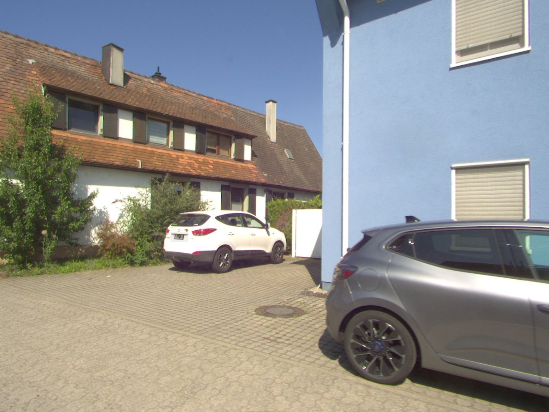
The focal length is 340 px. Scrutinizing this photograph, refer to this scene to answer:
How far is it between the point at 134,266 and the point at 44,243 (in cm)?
247

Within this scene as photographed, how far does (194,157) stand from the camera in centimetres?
1424

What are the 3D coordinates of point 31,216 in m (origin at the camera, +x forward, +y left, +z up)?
(8.18, 6.10, -0.24)

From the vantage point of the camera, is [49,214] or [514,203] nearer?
[514,203]

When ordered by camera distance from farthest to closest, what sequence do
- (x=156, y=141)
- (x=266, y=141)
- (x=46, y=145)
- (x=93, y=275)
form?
(x=266, y=141)
(x=156, y=141)
(x=46, y=145)
(x=93, y=275)

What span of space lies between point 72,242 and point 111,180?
238cm

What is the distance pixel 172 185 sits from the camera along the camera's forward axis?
10.6m

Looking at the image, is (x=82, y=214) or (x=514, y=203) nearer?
(x=514, y=203)

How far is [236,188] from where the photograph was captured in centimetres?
1542

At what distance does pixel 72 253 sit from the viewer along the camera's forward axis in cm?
1024

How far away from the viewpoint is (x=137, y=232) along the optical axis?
1067 cm

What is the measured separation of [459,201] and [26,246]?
1023 centimetres

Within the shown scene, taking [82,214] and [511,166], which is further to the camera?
[82,214]

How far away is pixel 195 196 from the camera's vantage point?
12164mm

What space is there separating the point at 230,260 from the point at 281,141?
1244cm

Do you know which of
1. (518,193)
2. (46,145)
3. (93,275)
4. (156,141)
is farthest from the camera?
(156,141)

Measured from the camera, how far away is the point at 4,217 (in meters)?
8.60

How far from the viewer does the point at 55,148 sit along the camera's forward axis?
926 centimetres

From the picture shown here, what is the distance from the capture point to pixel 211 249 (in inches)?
339

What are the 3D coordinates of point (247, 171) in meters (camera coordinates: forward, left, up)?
(16.05, 1.32, 1.58)

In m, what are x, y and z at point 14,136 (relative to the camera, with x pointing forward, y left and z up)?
(8.86, 7.05, 1.81)

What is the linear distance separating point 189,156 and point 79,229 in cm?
566

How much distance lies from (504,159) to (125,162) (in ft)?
34.9
